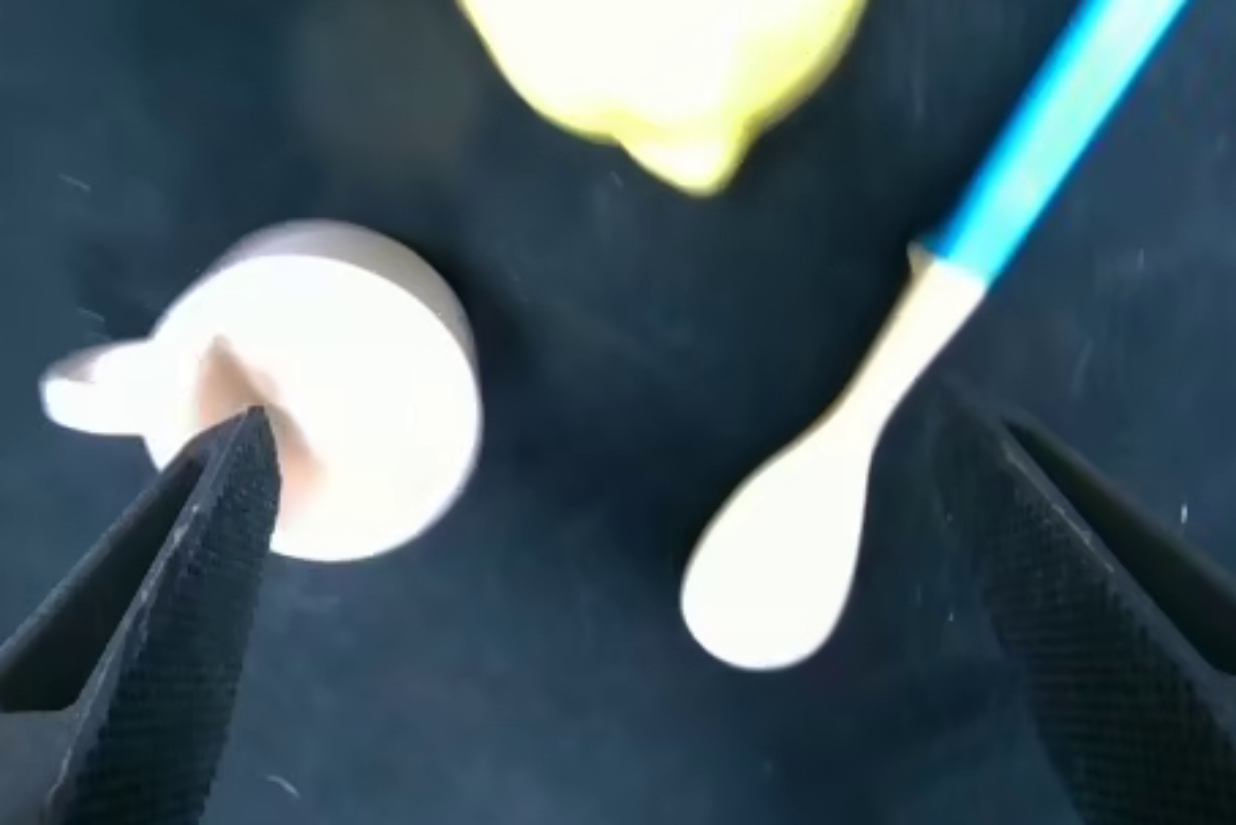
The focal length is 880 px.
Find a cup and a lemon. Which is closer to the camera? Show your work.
Cup: at (317, 387), depth: about 15.2 cm
Lemon: at (662, 50), depth: about 11.8 cm
Comparison: 11.8 < 15.2
Answer: lemon
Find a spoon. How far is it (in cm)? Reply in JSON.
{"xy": [820, 513], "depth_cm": 20.7}
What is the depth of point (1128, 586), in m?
0.085
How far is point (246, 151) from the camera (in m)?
0.166
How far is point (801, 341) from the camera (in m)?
0.192
